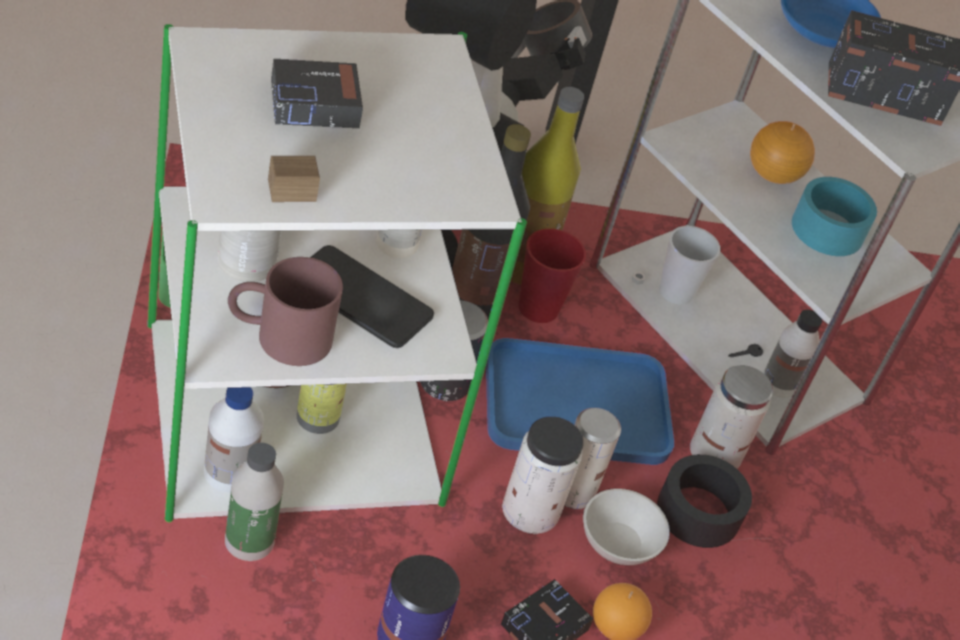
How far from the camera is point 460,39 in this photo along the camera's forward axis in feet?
5.68

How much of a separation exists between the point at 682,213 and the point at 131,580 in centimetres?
203.0

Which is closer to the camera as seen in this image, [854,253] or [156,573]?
[156,573]

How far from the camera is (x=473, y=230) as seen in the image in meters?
1.97

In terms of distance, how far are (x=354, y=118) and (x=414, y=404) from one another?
1.590 feet

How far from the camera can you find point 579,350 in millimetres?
2065

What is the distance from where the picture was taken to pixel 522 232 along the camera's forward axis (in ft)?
5.08

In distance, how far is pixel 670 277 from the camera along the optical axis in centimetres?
214.0

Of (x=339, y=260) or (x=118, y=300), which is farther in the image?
(x=118, y=300)

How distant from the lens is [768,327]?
2.17 m

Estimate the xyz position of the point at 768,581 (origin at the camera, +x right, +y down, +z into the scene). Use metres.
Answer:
(0.343, 0.311, 1.883)

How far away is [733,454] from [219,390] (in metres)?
0.63

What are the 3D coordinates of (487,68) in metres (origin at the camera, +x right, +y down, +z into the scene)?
(0.009, -0.299, 1.880)

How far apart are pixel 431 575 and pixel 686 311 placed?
26.08 inches

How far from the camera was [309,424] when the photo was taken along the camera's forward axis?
188.7 cm

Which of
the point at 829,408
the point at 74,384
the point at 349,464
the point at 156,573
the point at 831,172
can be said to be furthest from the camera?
the point at 831,172

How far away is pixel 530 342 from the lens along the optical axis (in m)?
2.06
